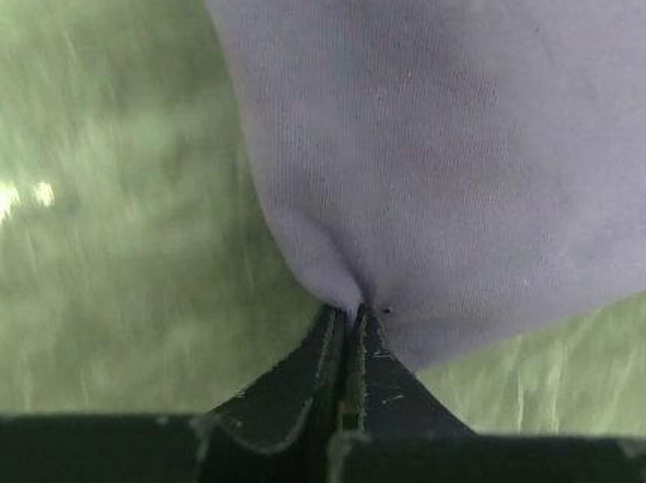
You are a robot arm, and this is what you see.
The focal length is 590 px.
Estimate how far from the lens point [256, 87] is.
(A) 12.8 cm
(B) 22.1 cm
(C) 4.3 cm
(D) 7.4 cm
A
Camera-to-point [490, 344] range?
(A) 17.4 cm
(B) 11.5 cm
A
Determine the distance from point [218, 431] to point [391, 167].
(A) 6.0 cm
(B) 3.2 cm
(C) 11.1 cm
C
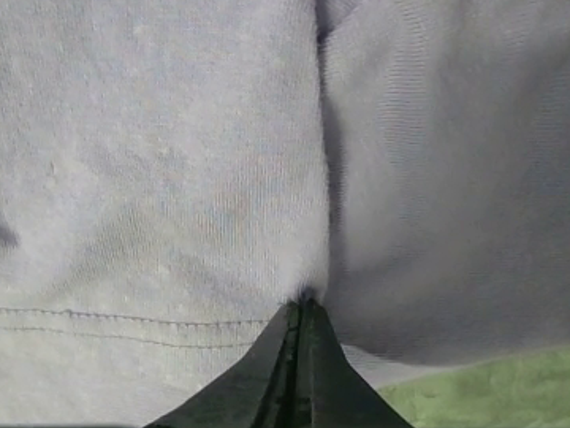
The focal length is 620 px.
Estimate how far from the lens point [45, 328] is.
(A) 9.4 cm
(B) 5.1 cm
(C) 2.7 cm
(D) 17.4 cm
D
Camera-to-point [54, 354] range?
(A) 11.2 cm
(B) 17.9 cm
B
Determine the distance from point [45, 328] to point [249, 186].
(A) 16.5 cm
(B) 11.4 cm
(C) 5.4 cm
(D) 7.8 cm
D
